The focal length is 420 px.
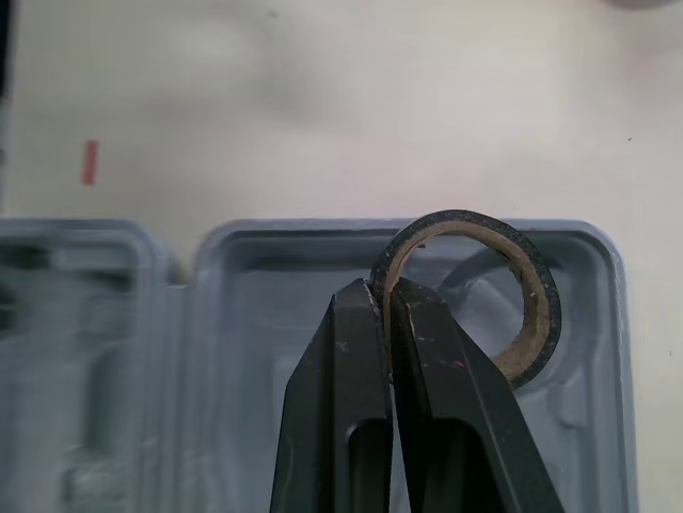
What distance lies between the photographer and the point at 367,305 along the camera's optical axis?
0.080 metres

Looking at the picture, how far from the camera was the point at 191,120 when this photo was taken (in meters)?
0.143

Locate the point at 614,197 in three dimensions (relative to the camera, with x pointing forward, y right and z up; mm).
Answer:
(133, 87, 20)

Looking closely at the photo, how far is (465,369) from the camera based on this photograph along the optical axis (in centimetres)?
6.4

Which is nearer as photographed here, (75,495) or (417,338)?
(417,338)

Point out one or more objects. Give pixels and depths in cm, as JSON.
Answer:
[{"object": "dark tape roll", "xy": [530, 280], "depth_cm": 8.9}]

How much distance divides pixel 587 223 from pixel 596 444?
0.203 feet

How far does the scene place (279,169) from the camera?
0.139 meters

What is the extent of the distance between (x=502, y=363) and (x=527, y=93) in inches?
3.66

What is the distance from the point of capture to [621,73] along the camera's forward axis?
13.8 centimetres

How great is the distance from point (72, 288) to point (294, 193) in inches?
3.01

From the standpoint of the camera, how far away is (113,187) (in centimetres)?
14.1

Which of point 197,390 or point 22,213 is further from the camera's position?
point 22,213

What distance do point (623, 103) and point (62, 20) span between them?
198 mm

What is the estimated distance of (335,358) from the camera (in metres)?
0.065

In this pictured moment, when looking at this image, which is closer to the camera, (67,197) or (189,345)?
(189,345)

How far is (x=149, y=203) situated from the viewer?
140 mm

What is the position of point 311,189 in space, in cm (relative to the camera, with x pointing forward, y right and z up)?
(13.8, -1.1, 2.3)
